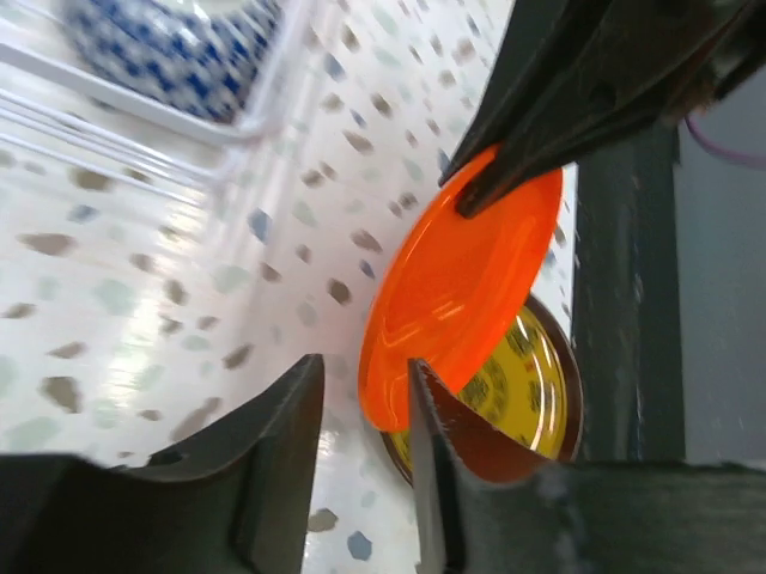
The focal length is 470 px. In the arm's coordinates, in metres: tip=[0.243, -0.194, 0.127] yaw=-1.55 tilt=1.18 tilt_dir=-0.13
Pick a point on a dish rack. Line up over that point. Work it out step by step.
Dish rack: pixel (198, 154)
Spot straight below the gripper: (295, 398)
Gap right in the image ≈ -0.066 m
Gap up in the image ≈ 0.137 m
Image right, in the arm's axes = (cos(yaw), sin(yaw)) = (cos(-1.55), sin(-1.55)) = (0.021, -1.000)
Image up, in the arm's axes = (-sin(yaw), cos(yaw)) = (1.000, 0.021)
Move = gap right × image right + gap up × image up = -0.066 × (0.021, -1.000) + 0.137 × (1.000, 0.021) = (0.136, 0.069) m
Goal = tip + move = (0.243, -0.194) + (0.136, 0.069) = (0.379, -0.125) m
Length of the move = √(0.136² + 0.069²) = 0.153 m
Already lined up (within 0.02 m)? 0.153 ≥ 0.02, so no
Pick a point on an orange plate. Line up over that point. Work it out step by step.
Orange plate: pixel (461, 275)
Spot straight below the gripper: (295, 398)
Gap right in the image ≈ 0.054 m
Gap up in the image ≈ 0.049 m
Image right, in the arm's axes = (cos(yaw), sin(yaw)) = (cos(-1.55), sin(-1.55)) = (0.021, -1.000)
Image up, in the arm's axes = (-sin(yaw), cos(yaw)) = (1.000, 0.021)
Move = gap right × image right + gap up × image up = 0.054 × (0.021, -1.000) + 0.049 × (1.000, 0.021) = (0.050, -0.053) m
Goal = tip + move = (0.243, -0.194) + (0.050, -0.053) = (0.293, -0.247) m
Length of the move = √(0.050² + (-0.053)²) = 0.073 m
Already lined up (within 0.02 m)? 0.073 ≥ 0.02, so no
